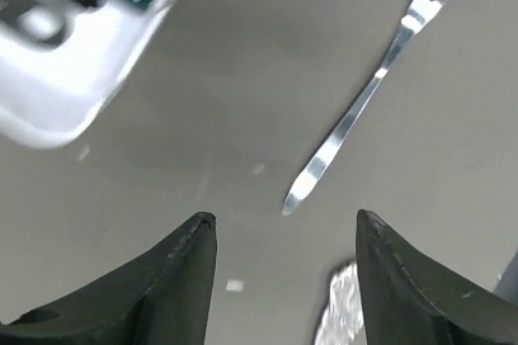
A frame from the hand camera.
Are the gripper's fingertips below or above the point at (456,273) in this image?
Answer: Above
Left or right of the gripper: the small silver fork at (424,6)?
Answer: right
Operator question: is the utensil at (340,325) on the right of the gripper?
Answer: Yep
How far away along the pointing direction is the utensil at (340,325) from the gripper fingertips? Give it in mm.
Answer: 13
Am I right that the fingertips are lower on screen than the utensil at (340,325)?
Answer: Nope
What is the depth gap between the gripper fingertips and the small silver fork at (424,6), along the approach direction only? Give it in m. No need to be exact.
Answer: 0.08
